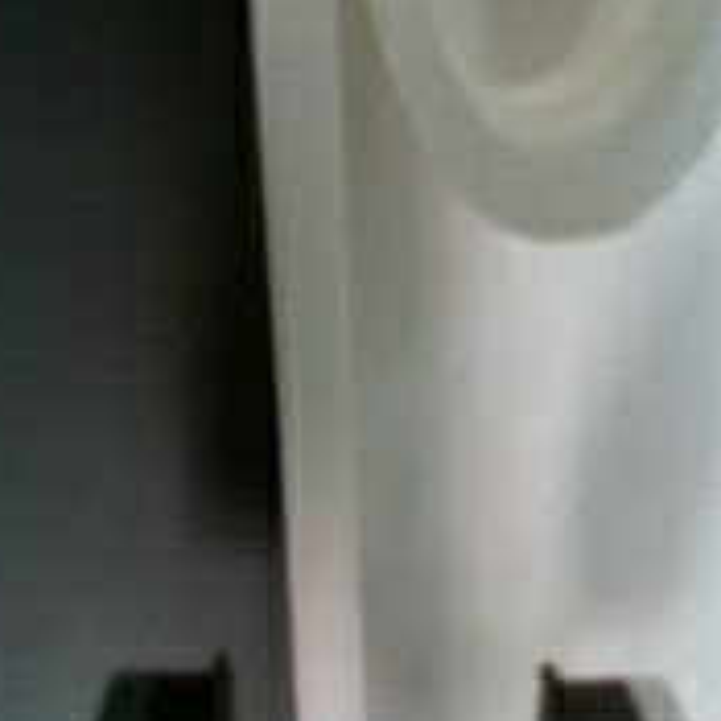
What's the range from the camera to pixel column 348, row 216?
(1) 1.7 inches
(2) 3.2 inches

(2) 3.2 inches

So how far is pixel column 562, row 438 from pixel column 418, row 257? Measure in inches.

0.9 inches.

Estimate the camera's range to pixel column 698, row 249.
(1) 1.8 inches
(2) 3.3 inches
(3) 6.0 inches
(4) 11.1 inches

(2) 3.3 inches

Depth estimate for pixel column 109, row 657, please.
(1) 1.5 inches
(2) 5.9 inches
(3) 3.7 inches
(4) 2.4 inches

(3) 3.7 inches

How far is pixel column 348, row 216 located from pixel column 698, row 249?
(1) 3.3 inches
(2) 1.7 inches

(2) 1.7 inches

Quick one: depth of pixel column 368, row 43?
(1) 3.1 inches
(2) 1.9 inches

(1) 3.1 inches

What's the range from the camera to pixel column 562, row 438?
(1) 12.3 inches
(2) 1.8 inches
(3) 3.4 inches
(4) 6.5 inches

(3) 3.4 inches

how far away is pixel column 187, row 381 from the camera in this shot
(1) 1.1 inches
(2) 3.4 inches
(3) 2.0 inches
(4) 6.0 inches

(2) 3.4 inches

